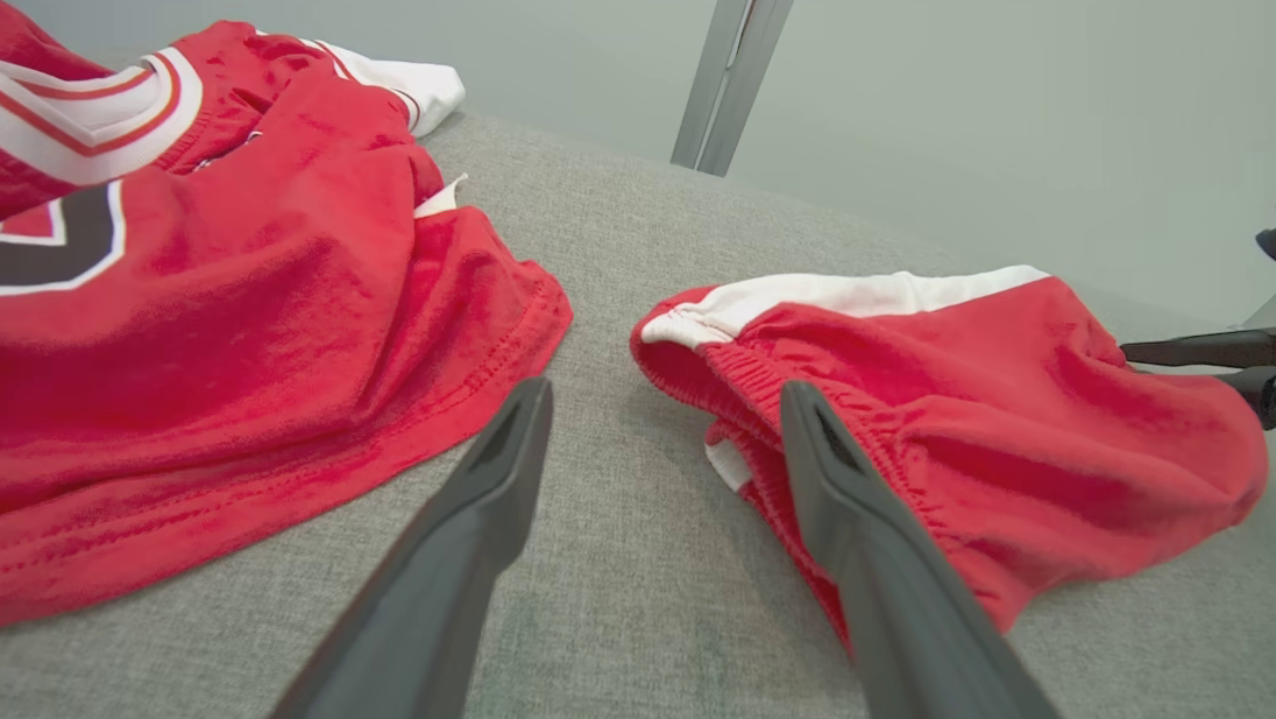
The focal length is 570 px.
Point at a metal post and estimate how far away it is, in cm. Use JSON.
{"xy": [736, 60], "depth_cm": 63.7}
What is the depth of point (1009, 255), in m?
0.81
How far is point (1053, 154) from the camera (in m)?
0.71
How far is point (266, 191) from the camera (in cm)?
18.2
